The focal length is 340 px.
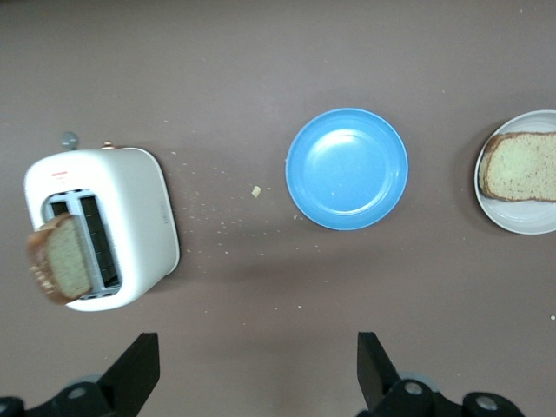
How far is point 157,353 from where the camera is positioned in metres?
0.153

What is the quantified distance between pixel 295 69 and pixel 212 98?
147mm

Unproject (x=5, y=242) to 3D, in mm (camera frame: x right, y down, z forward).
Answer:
(-521, 58, 632)

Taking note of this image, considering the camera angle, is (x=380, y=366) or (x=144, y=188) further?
(x=144, y=188)

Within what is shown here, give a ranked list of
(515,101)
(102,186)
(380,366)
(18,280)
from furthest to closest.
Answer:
(18,280), (515,101), (102,186), (380,366)

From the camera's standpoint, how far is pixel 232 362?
2.130 ft

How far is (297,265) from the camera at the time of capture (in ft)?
1.996

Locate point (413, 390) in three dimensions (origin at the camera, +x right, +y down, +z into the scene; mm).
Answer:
(40, 54, 102)

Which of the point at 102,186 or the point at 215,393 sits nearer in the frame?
the point at 102,186

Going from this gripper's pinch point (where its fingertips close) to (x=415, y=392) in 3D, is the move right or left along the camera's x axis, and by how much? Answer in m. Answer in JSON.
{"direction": "right", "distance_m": 0.051}

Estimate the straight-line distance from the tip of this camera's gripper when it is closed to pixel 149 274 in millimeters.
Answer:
373

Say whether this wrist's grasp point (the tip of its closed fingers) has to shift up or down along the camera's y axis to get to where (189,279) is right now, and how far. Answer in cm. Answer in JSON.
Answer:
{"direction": "down", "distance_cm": 6.2}

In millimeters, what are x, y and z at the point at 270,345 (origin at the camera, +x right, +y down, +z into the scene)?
(-19, 253, 638)

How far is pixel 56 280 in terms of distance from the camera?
1.313 feet

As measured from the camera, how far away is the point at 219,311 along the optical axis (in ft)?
2.073

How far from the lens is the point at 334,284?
0.611m

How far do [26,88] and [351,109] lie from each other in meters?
0.557

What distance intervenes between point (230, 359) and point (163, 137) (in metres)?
0.431

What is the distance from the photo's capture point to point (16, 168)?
60.4cm

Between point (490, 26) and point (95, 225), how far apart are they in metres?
0.666

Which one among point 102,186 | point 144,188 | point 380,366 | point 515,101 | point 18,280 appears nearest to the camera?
point 380,366

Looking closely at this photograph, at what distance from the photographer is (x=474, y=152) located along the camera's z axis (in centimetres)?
55.9

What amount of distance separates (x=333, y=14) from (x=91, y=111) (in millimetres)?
438

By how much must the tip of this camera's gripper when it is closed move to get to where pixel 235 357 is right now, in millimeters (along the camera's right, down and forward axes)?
(-76, 218, 483)

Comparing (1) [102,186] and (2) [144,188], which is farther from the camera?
(2) [144,188]

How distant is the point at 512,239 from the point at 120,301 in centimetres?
64.0

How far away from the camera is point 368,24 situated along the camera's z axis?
0.534 m
